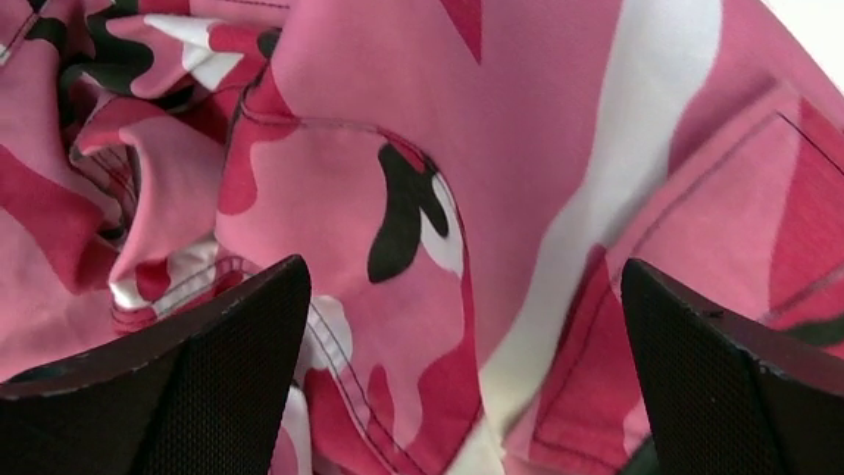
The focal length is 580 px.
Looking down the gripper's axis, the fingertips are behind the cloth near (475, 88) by 5 cm.
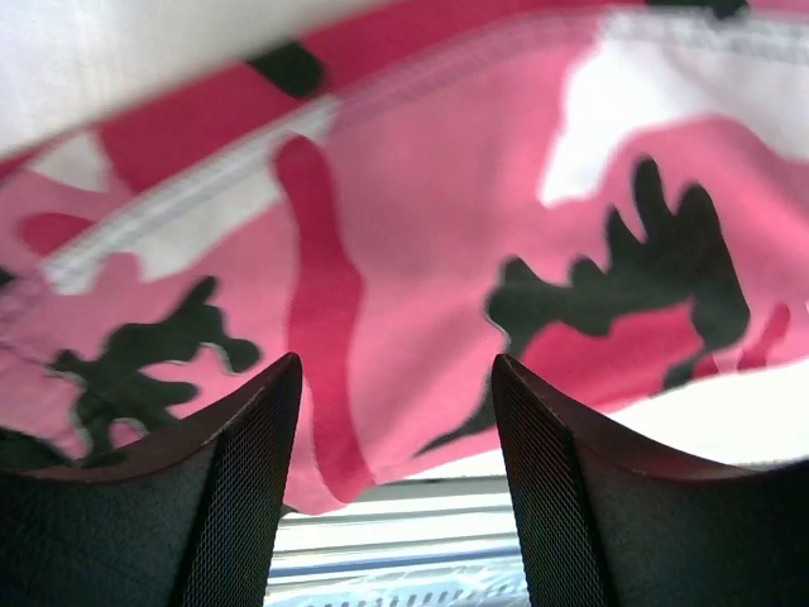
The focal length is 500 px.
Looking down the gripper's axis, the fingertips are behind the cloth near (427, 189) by 5 cm.
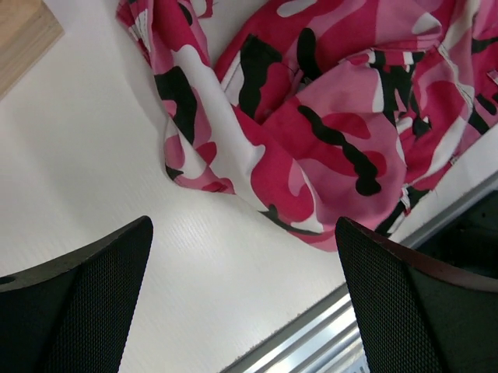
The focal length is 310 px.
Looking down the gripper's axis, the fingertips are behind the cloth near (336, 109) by 13 cm.
